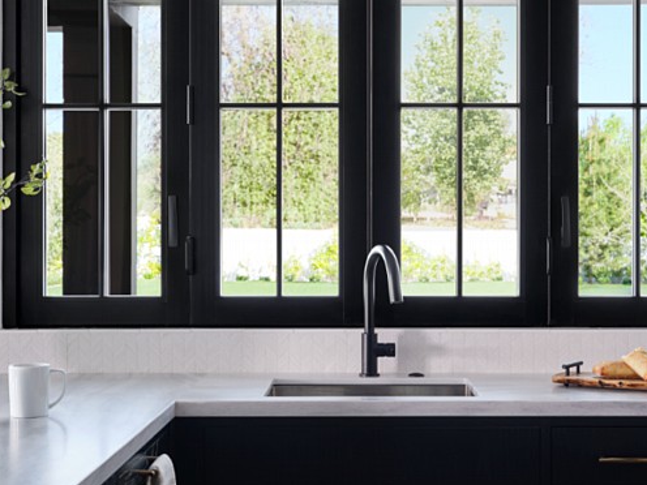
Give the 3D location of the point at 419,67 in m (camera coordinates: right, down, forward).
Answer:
(0.30, -0.55, 3.22)

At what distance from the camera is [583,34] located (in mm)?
3195

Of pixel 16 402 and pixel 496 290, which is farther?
pixel 496 290

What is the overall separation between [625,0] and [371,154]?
931 millimetres

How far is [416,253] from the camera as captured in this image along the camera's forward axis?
322 centimetres

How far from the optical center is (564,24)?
3.18 metres

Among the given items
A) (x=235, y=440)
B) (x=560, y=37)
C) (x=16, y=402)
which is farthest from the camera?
(x=560, y=37)

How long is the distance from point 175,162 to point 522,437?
137 centimetres

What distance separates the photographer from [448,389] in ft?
9.84

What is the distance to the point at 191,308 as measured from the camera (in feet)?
10.6

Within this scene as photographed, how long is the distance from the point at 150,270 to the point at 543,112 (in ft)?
4.33

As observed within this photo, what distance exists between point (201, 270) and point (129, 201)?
0.31 m

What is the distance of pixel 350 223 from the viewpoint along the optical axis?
10.6 feet

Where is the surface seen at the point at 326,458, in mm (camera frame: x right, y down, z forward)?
(9, 548, 2631)

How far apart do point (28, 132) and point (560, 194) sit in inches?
65.6

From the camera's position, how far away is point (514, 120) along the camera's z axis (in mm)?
3211

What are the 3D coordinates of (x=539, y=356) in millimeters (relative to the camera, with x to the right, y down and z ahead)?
(659, 348, 3130)

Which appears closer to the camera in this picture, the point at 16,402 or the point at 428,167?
the point at 16,402

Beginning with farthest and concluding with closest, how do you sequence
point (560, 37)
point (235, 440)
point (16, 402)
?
point (560, 37)
point (235, 440)
point (16, 402)

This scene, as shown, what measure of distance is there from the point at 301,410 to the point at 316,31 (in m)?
1.24

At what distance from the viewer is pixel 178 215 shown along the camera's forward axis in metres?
3.23

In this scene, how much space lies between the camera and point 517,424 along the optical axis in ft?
8.55

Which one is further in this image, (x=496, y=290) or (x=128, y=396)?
(x=496, y=290)
